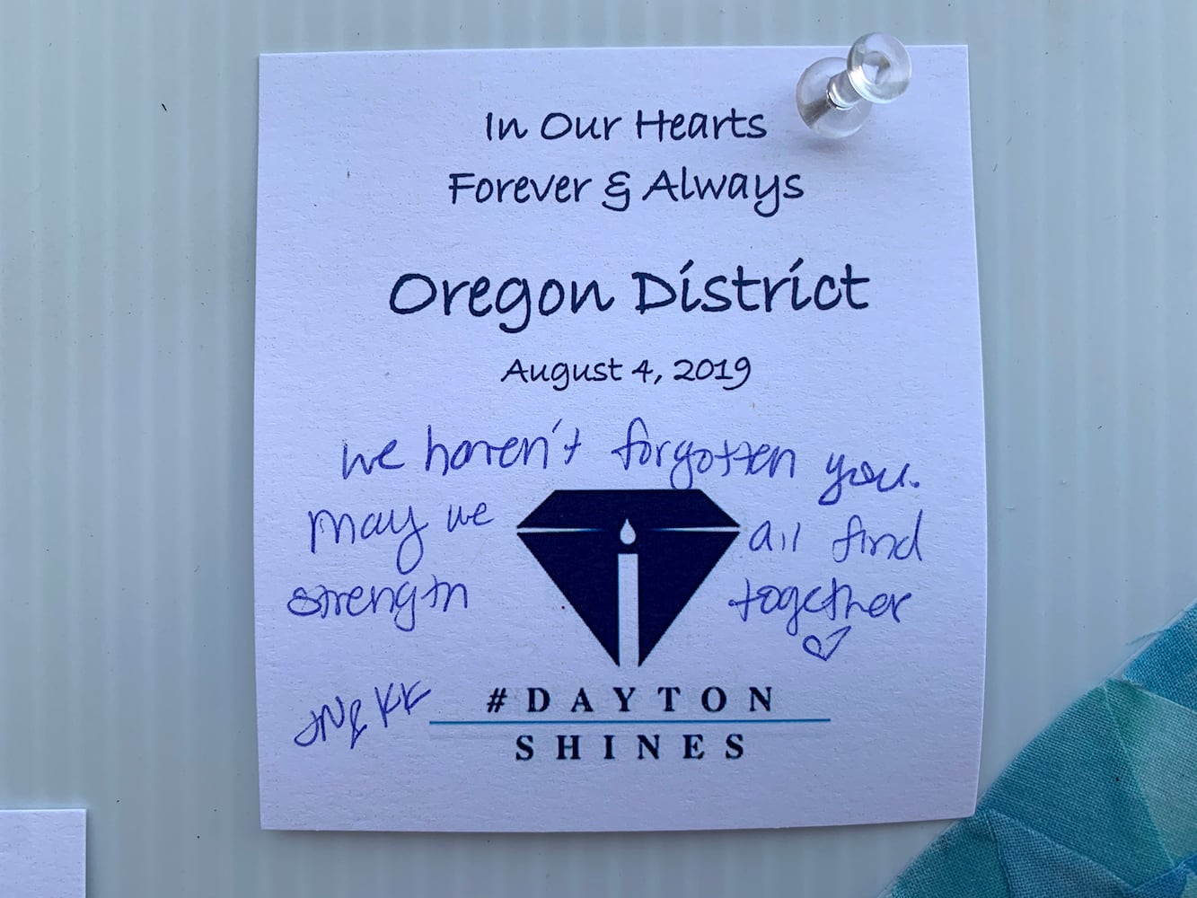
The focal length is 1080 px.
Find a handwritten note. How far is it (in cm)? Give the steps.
Position in the image: (613, 442)
Endpoints: (535, 53), (690, 825)
Size in the image = √((690 - 535)² + (825 - 53)²) = 787 px
Real size ≈ 10.0 cm
Depth = focal length · real size / size in the image = 1080 · 10.0 / 787 = 13.7 cm
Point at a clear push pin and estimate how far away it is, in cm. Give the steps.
Position in the image: (852, 85)
Endpoints: (802, 120), (905, 48)
Size in the image = √((905 - 802)² + (120 - 48)²) = 126 px
Real size ≈ 1.5 cm
Depth = focal length · real size / size in the image = 1080 · 1.5 / 126 = 12.9 cm
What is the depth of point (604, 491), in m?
0.14
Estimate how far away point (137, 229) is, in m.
0.14
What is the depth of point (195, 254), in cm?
13.9
